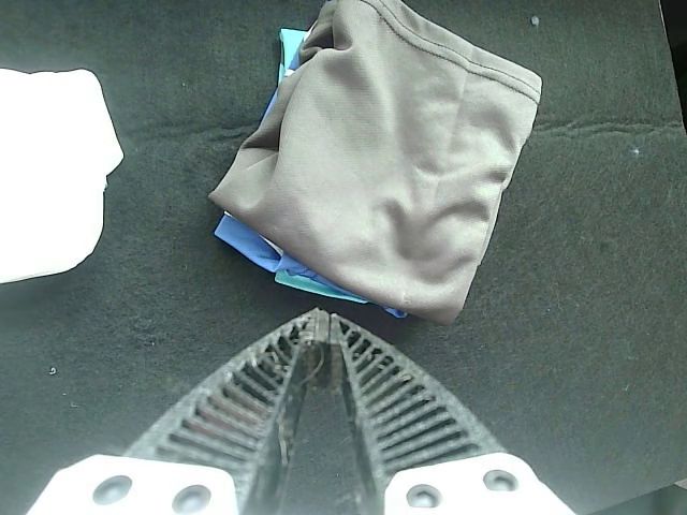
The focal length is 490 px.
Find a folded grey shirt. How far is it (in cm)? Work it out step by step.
Pixel: (398, 184)
Edges: (323, 275), (453, 34)
Size in the image = √((453 - 323)² + (275 - 34)²) = 274 px
Actual size ≈ 17.1 cm
Depth = focal length · actual size / size in the image = 490 · 17.1 / 274 = 30.6 cm
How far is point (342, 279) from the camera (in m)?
0.29
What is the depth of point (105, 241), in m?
0.29
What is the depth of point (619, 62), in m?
0.44
